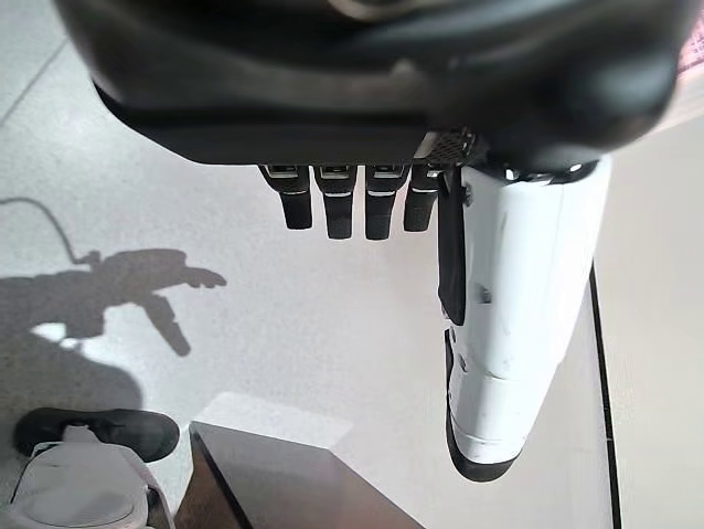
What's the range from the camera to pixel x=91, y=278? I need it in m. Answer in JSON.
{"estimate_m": 0.508}
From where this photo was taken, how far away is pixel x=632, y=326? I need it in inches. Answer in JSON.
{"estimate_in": 59.3}
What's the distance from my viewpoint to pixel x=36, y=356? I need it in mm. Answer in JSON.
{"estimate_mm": 458}
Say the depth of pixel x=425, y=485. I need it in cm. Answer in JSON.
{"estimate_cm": 82.2}
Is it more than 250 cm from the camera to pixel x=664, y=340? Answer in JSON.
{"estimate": false}
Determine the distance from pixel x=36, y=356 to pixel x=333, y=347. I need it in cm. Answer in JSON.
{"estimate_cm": 45.8}
